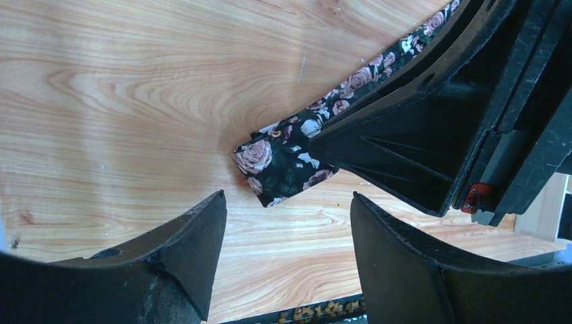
(1) fingertips to the rose-printed fabric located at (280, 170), forward component along the tool axis only? Measure in millimeters.
Solution: 39
(2) how much do we shift the wrist sideways to center the fingers on the rose-printed fabric
Measure in millimeters.
Solution: 6 to the left
